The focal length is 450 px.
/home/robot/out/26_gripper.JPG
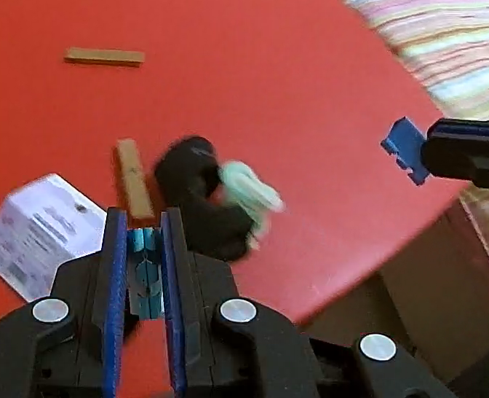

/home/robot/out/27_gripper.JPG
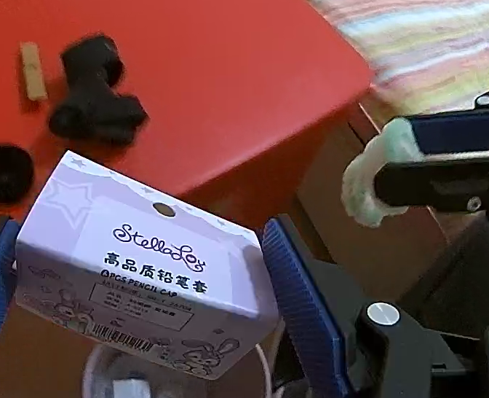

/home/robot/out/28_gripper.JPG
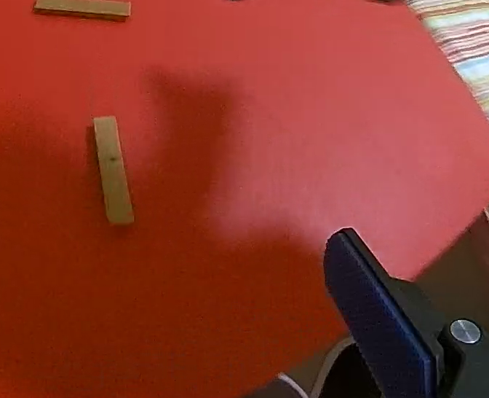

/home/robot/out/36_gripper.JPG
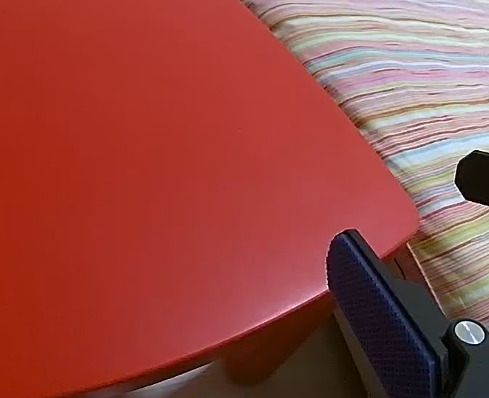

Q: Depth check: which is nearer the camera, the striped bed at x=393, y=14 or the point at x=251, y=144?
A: The point at x=251, y=144
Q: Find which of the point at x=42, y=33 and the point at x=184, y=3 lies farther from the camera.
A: The point at x=184, y=3
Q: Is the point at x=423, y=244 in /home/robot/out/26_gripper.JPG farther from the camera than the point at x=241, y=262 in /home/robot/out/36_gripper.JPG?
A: Yep
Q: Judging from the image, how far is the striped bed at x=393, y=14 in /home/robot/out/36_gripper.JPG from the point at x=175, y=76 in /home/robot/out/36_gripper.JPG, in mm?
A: 634 millimeters
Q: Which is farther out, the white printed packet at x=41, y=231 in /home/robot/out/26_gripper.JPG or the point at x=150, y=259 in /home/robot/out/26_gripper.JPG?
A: The white printed packet at x=41, y=231 in /home/robot/out/26_gripper.JPG
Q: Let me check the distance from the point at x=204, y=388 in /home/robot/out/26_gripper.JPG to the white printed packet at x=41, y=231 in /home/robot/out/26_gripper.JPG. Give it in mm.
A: 188 millimeters
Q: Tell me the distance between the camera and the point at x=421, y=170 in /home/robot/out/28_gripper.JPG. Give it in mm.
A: 279 millimeters
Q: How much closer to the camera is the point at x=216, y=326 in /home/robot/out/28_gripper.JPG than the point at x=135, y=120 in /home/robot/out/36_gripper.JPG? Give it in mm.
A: 194 millimeters
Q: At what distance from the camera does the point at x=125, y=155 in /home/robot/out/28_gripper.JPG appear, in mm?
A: 223 millimeters
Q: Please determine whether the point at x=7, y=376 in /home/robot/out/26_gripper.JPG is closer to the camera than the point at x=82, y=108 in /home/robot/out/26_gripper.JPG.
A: Yep
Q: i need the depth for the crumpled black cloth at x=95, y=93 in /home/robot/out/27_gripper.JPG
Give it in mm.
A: 248 millimeters
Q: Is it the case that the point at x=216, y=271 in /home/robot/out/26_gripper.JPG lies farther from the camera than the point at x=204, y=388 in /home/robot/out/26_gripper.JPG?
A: Yep
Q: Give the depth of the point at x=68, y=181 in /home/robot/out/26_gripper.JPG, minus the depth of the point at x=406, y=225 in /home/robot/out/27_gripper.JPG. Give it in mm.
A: -282 millimeters
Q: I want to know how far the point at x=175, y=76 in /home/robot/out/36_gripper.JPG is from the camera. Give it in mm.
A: 456 millimeters
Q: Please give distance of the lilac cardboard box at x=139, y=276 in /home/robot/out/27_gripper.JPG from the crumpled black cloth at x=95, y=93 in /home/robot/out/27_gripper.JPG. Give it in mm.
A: 183 millimeters
